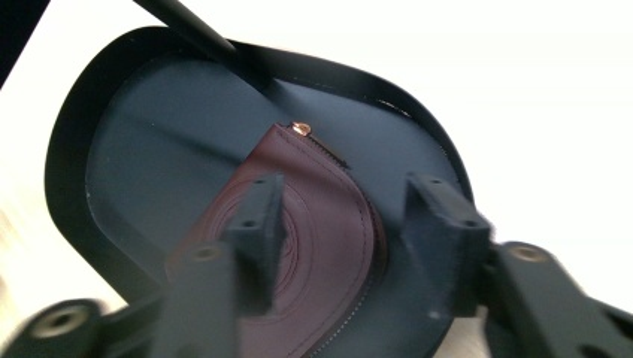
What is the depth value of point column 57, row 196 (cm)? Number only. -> 23.0
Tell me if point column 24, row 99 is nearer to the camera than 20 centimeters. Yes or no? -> No
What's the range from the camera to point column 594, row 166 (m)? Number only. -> 0.124
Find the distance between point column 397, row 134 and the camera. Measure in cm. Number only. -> 15.5
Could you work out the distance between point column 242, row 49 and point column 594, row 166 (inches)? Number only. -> 6.6
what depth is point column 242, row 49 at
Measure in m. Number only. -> 0.173
